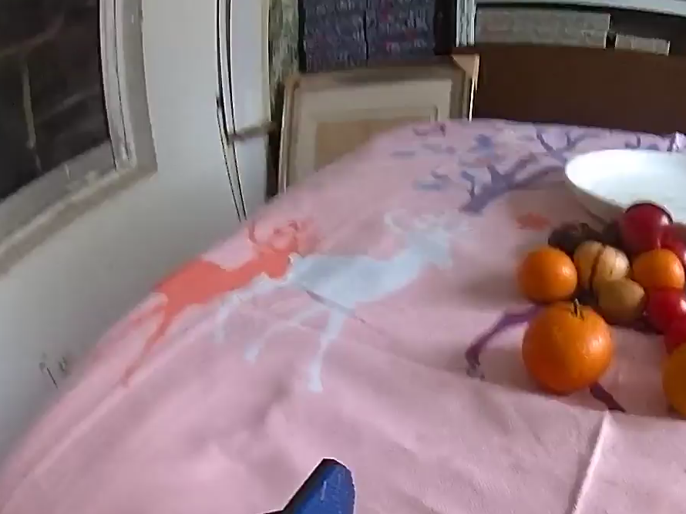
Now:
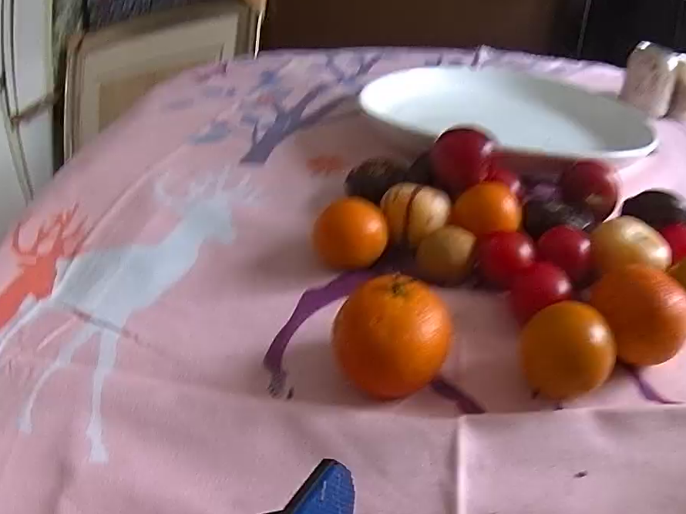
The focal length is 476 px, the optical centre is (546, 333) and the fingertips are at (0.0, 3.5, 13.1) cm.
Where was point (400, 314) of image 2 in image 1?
[576, 328]
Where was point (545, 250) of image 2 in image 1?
out of view
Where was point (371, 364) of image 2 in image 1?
[548, 362]
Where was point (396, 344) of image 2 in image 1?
[569, 349]
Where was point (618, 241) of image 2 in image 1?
out of view
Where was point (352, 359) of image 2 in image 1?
[533, 358]
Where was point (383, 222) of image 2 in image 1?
[574, 269]
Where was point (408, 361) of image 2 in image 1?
[576, 364]
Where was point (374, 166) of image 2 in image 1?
[573, 227]
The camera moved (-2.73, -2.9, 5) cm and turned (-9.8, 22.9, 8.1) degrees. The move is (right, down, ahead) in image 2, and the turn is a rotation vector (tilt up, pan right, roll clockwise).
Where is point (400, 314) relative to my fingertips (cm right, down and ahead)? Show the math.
Same point in image 1: (576, 328)
Lens distortion: small
With the camera's turn undone = (576, 328) rotated by (9.8, -22.9, -8.1) degrees = (371, 252)
Disparity in y = 252 - 314 = -62 px
Pixels from centre = 252 - 333 = -81 px
Depth = (focal length · move down - pixels from centre · move ahead) / disparity = (476 · (-2.9) - (-81) · 5) / (-62) = (-1380.4 - (-405)) / (-62) = -975.4 / (-62) = 15.7 cm
Right of the camera ≈ -5.0 cm
Down from the camera ≈ -0.7 cm
Offset = (right, down, depth) - fingertips = (-5.0, -0.7, 15.7) - (0.0, 3.5, 13.1) = (-5.0, -4.2, 2.6) cm
Between the fingers? no
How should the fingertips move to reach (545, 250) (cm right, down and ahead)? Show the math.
Same point in image 1: out of view, so can't triangulate
Depth by eye ≈ 23.2 cm
Right of the camera = (x - centre x) · depth / focal length = (545 - 546) · 23.2 / 476 = 0.0 cm
Down from the camera = (y - centre y) · depth / focal length = (250 - 333) · 23.2 / 476 = -4.0 cm
Offset = (right, down, depth) - fingertips = (0.0, -4.0, 23.2) - (0.0, 3.5, 13.1) = (0.0, -7.5, 10.1) cm
Between the fingers? no
